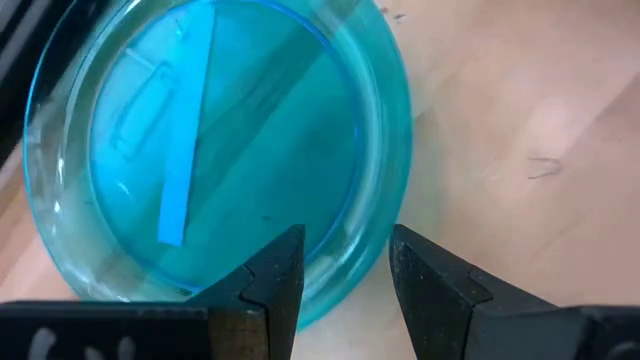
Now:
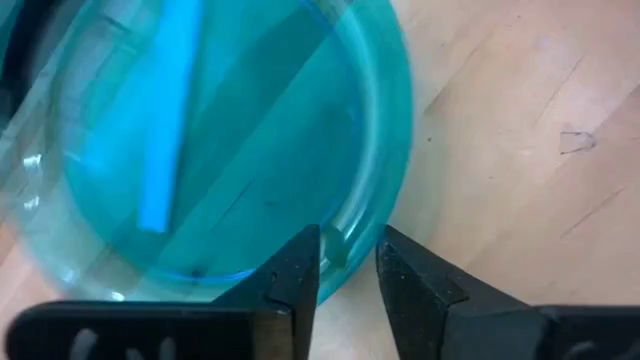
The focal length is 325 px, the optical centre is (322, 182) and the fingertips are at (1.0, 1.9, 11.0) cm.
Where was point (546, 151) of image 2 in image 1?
[516, 176]
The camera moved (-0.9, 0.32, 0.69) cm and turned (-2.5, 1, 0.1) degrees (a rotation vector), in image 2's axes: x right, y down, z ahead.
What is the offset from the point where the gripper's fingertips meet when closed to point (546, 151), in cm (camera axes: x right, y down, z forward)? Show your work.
Match in image 1: (516, 176)
Lens distortion: small
Without the rotation = (516, 176) rotated by (2.5, -1, -0.1) degrees = (509, 162)
Parallax in x = 509 - 546 = -37 px
Pixels from centre = 509 - 322 = 187 px
Depth = (focal length · move right - pixels from centre · move ahead) / parallax = (325 · (-0.9) - 187 · 0.69) / (-37) = (-292.5 - 129.03) / (-37) = -421.53 / (-37) = 11.4 cm
Right of the camera = (x - centre x) · depth / focal length = (546 - 322) · 11.4 / 325 = 7.9 cm
Down from the camera = (y - centre y) · depth / focal length = (151 - 182) · 11.4 / 325 = -1.1 cm
Offset = (right, down, depth) - fingertips = (7.9, -1.1, 11.4) - (1.0, 1.9, 11.0) = (6.9, -3.0, 0.4) cm
Between the fingers? no
